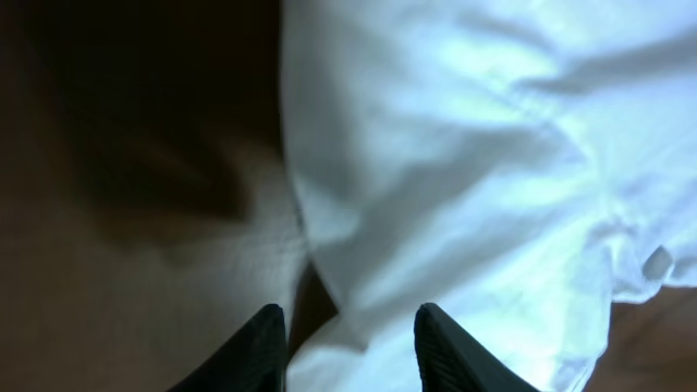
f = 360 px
Q: you're the gripper. is the white hem @ (593, 339) less than 0.07m from your fingertips?
A: No
